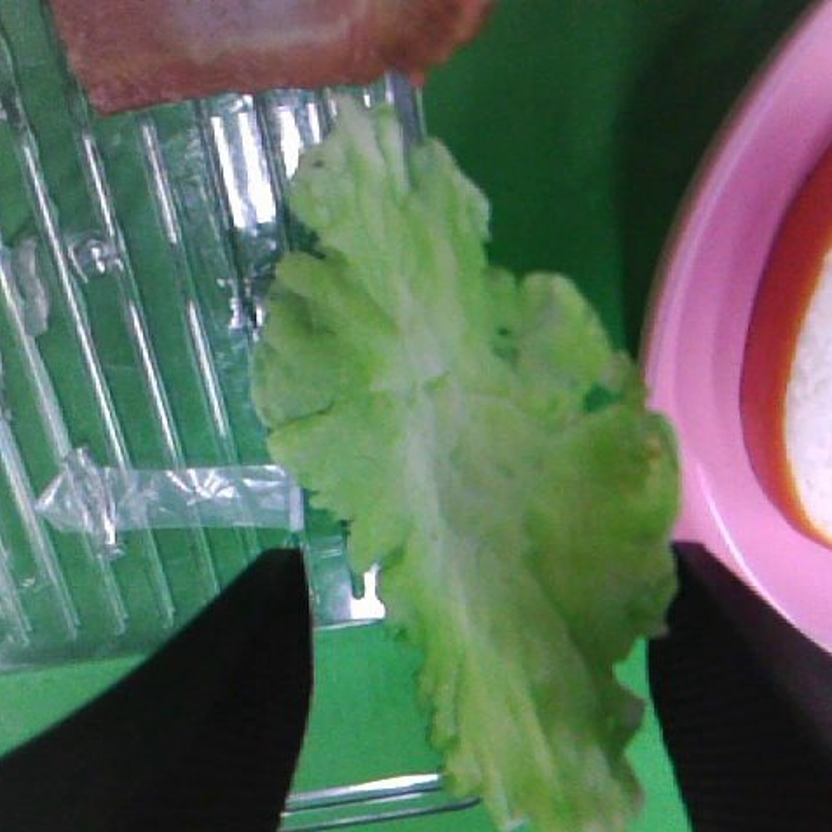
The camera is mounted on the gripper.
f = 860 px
Tell me: left or right, which way does the bacon strip have to move in this photo to be in line with the gripper?
A: left
B: right
-> B
Express, in the camera's frame, the shift needed to bring the bacon strip seen at 140,53 to the location of the lettuce leaf seen at 450,400: left/right, up/down, forward/back.
A: left: 5.6 centimetres, down: 6.0 centimetres, back: 3.6 centimetres
B: right: 5.6 centimetres, down: 6.0 centimetres, back: 3.6 centimetres
C: left: 5.6 centimetres, up: 6.0 centimetres, back: 3.6 centimetres
D: right: 5.6 centimetres, up: 6.0 centimetres, back: 3.6 centimetres
-> B
